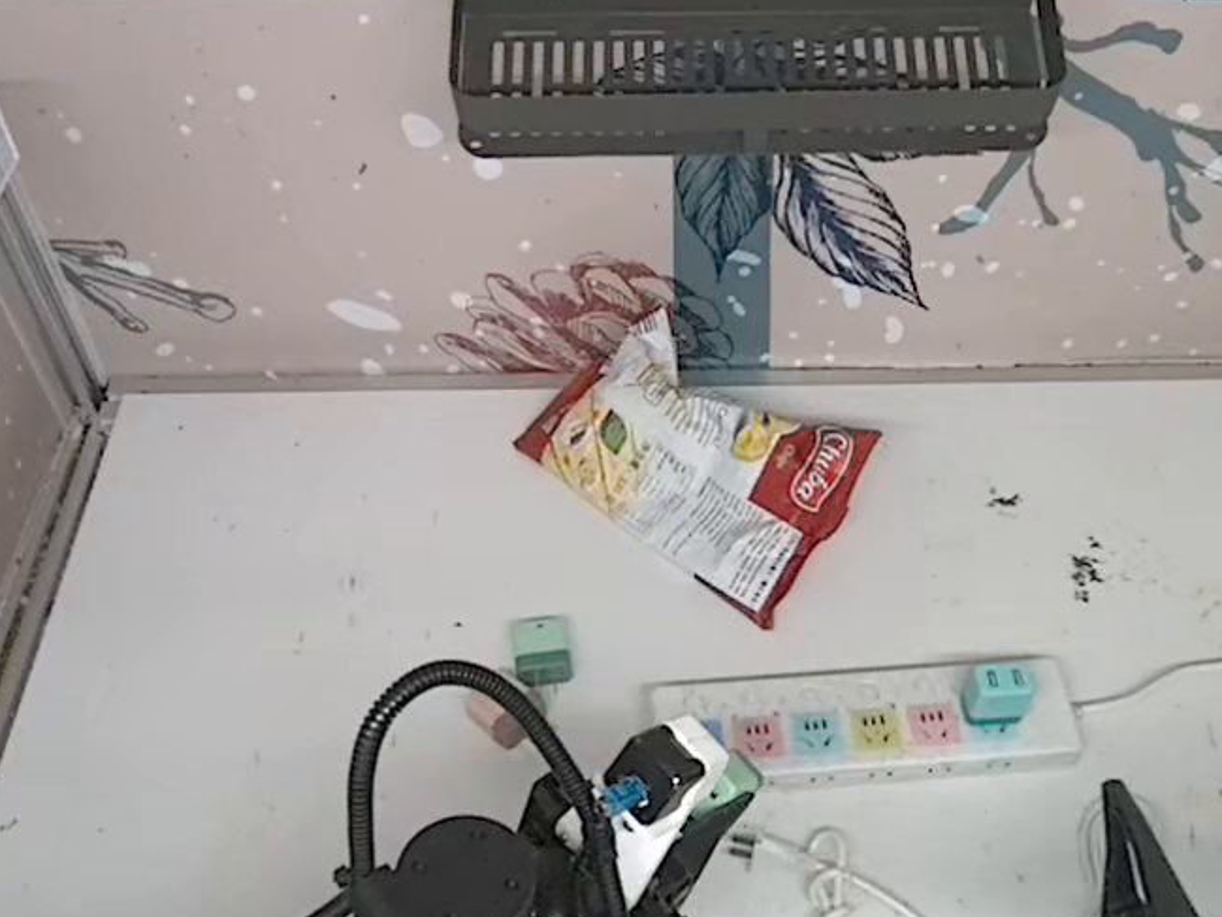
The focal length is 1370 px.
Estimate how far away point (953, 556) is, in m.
1.11
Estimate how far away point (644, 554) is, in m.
1.11
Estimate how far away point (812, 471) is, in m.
1.07
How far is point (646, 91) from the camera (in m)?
1.07
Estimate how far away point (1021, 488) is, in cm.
115.1
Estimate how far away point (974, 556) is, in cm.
111.4
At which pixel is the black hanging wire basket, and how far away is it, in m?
(951, 51), 0.953 m
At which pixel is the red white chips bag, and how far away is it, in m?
(746, 507), 1.082 m
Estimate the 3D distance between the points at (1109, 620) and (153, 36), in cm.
85.6
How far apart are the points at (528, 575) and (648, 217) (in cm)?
32.0
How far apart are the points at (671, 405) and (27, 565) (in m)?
0.57
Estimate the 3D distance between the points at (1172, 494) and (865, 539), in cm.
26.6
